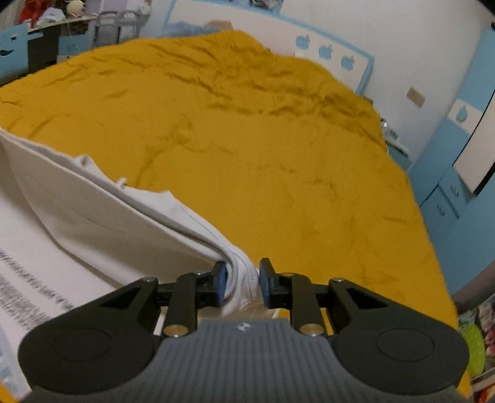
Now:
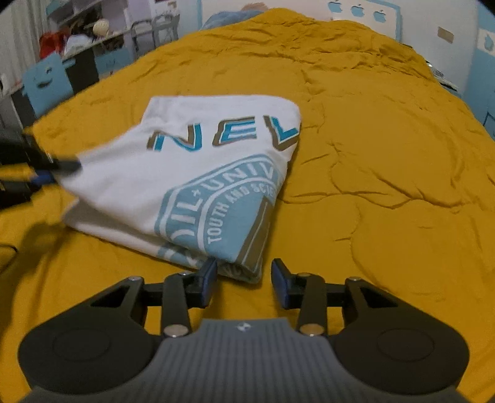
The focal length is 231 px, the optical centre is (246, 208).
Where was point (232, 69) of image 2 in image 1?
[128, 95]
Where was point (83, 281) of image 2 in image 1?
out of view
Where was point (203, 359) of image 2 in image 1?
on the gripper
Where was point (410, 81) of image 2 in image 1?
[338, 139]
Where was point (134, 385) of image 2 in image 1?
on the gripper
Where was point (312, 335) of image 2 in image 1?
on the gripper
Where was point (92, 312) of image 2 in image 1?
on the gripper
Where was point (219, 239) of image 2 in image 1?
out of view
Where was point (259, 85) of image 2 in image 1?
[124, 124]
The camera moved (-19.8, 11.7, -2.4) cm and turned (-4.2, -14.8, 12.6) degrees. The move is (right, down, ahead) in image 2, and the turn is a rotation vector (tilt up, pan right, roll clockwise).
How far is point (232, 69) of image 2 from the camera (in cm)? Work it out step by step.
In image 1: (128, 95)
Lens distortion: too large to triangulate
Estimated depth ~ 57.1 cm
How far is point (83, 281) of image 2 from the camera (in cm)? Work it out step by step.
In image 1: out of view, so can't triangulate
Estimated depth ~ 16.0 cm
